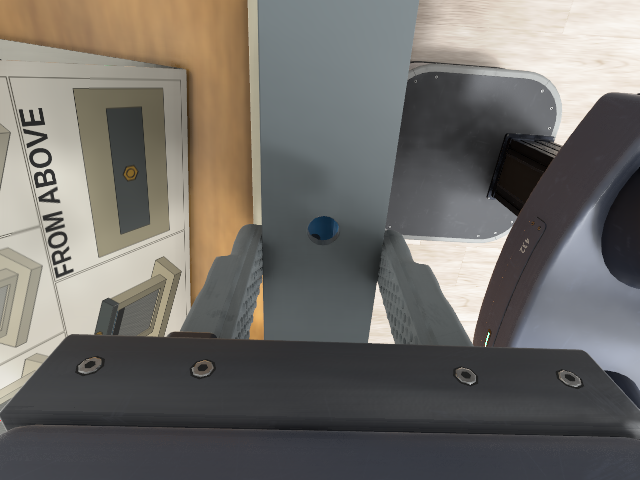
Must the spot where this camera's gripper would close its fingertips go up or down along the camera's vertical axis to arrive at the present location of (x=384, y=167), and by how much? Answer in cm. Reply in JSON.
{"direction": "up", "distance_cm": 3.0}

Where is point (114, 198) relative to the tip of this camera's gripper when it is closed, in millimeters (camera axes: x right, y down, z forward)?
(-175, -38, 143)

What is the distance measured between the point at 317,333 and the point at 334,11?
0.417ft

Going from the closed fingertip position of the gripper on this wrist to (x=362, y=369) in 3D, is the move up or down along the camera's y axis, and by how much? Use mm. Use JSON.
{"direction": "down", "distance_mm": 22}

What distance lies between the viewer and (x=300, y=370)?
6.9 centimetres

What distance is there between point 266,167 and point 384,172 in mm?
44

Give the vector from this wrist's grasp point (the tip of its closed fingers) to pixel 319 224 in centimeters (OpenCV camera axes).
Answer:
(-0.1, -1.2, 4.8)

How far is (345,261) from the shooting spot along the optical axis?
5.94 inches

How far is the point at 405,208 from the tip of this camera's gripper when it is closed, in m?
0.913

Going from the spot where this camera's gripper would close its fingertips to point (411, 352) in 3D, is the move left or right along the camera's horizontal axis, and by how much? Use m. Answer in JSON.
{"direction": "right", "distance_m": 0.019}

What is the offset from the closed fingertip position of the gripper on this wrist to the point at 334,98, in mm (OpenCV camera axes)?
(5, -51, -42)

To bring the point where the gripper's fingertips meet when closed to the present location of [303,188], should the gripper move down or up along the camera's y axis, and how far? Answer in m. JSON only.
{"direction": "up", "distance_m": 0.022}

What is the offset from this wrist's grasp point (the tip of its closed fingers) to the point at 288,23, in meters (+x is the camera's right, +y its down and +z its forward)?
(-0.010, -0.070, -0.052)

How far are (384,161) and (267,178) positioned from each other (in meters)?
0.044

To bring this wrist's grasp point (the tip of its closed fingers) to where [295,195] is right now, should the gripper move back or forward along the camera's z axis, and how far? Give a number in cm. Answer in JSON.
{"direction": "back", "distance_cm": 2.6}

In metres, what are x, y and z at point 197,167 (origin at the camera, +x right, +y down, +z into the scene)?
(-0.126, -0.075, 0.372)

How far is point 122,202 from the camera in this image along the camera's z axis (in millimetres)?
315

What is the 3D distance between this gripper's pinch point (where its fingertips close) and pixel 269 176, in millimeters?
44

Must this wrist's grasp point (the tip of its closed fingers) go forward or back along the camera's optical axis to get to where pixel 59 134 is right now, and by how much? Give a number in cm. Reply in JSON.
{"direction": "forward", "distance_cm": 8.9}

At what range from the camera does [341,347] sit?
0.247 feet
